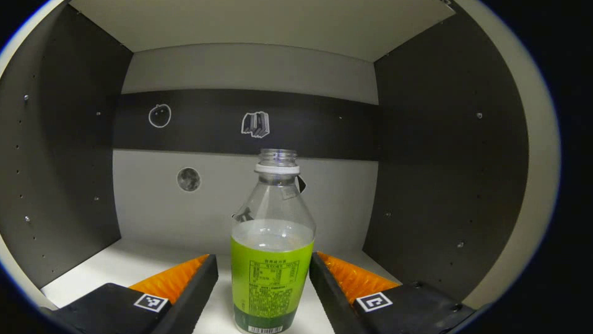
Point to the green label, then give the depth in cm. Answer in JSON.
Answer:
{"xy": [272, 275], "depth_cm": 11.6}

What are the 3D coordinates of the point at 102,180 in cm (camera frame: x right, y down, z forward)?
(-32.6, 3.0, 21.5)

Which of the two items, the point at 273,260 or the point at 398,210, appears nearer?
the point at 273,260

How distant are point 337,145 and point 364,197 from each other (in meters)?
0.119

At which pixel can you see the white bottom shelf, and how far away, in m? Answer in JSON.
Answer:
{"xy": [116, 266], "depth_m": 0.174}

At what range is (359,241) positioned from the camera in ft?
1.155

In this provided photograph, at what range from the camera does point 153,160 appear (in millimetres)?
254

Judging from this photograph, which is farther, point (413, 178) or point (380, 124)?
point (380, 124)

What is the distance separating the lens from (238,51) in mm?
277

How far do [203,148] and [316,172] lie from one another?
182 mm

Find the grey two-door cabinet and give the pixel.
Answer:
(66, 142)

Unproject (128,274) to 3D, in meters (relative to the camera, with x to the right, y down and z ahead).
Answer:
(-0.238, 0.189, 0.170)

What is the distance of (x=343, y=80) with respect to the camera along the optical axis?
0.325 m

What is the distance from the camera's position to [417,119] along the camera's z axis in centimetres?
24.3

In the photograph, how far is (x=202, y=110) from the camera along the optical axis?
268 mm

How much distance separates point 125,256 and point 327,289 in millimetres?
338

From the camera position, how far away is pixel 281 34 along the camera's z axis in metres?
0.263

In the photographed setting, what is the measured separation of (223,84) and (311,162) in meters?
0.199

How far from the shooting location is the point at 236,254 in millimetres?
124

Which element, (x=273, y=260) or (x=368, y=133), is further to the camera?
(x=368, y=133)
